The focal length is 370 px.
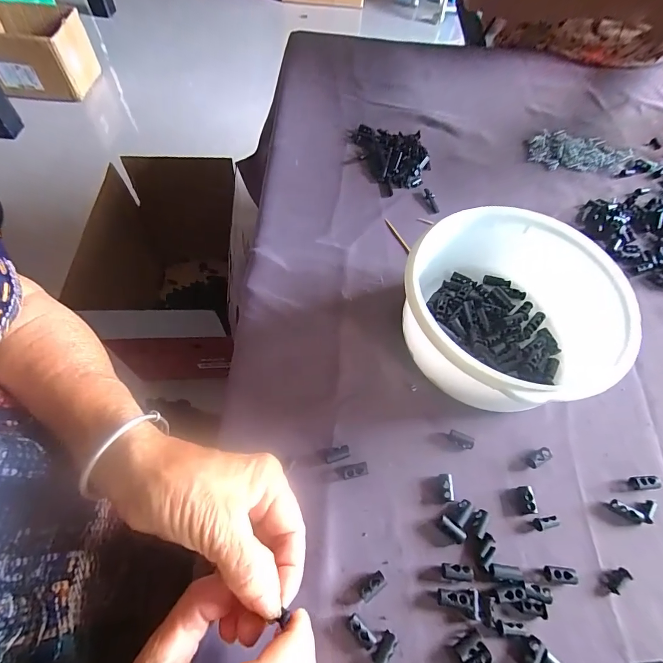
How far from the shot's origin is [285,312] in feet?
1.10

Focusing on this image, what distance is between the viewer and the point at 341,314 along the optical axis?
335 mm

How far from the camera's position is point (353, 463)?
10.66 inches

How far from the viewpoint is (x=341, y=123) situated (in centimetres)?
47.3

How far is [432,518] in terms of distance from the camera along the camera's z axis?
0.26 meters

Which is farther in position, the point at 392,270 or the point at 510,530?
the point at 392,270

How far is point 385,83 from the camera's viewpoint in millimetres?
525

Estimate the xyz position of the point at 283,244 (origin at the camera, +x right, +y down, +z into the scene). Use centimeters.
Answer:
(-4.8, -8.6, 36.5)

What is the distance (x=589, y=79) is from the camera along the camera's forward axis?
1.738 feet

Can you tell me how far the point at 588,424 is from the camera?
0.29 m

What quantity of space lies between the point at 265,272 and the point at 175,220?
0.63 metres

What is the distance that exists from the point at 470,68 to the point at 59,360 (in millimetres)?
633

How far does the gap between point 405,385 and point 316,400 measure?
75 mm

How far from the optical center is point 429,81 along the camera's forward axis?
52.6 centimetres

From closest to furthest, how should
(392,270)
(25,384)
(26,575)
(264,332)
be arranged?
(26,575) → (25,384) → (264,332) → (392,270)

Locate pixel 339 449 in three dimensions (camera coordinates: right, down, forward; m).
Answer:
(0.006, 0.088, 0.274)

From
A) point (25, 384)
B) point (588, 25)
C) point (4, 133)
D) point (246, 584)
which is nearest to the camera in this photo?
point (246, 584)

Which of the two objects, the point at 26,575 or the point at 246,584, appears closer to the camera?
the point at 246,584

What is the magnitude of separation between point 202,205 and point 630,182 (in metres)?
0.77

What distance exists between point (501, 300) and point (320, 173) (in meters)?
0.24

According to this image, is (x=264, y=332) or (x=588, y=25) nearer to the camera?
(x=264, y=332)

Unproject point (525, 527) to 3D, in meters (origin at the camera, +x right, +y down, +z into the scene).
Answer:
(0.135, 0.137, 0.258)

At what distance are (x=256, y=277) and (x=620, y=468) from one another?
1.091 feet
